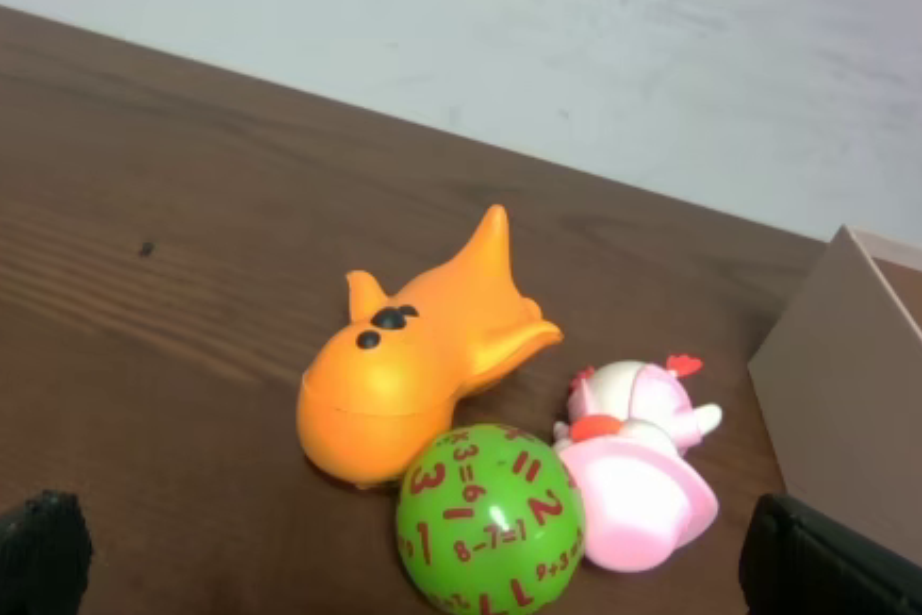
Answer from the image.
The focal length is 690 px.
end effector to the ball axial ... 9 cm
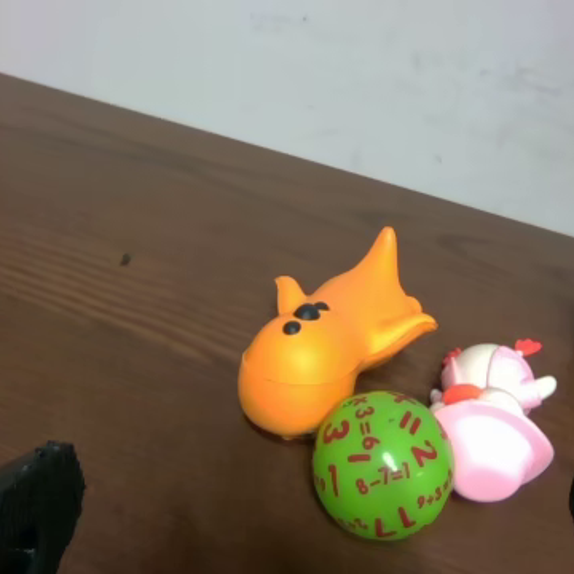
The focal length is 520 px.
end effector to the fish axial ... 15 cm
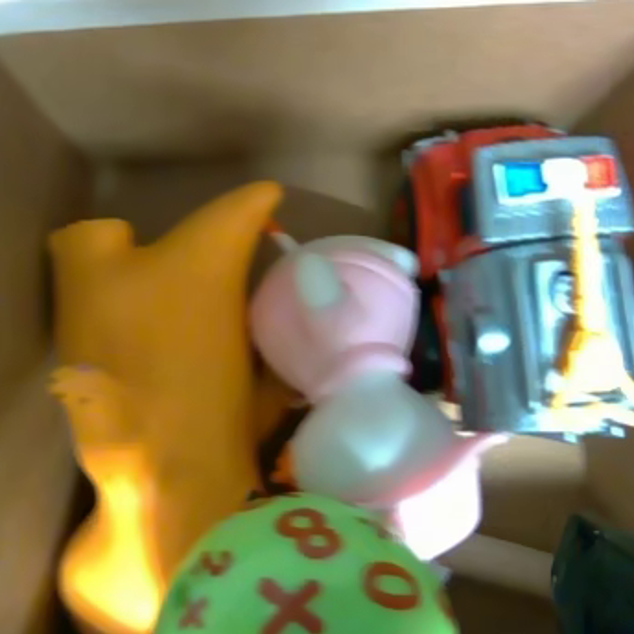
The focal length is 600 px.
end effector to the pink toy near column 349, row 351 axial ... 8 cm
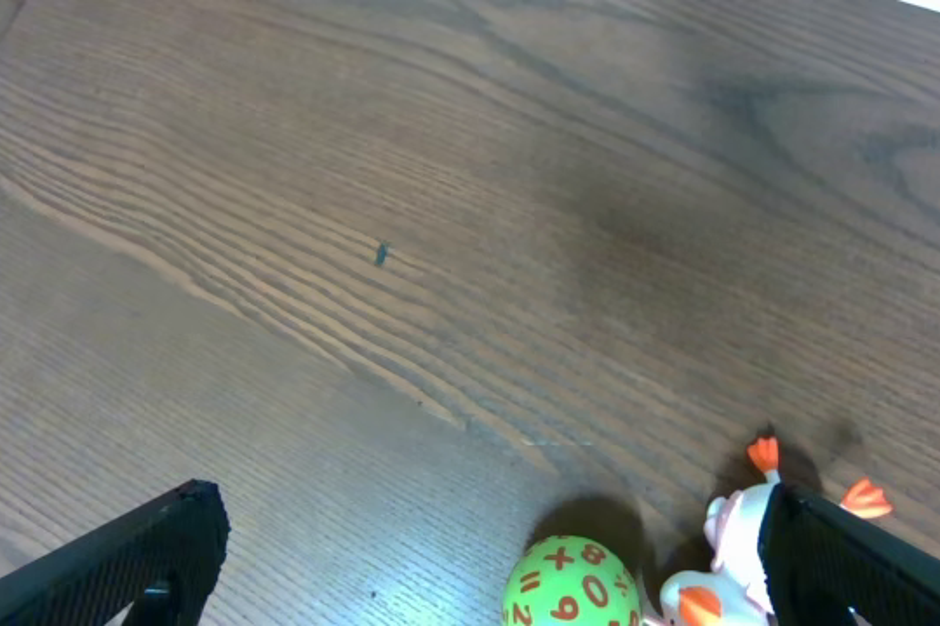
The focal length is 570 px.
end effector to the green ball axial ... 10 cm
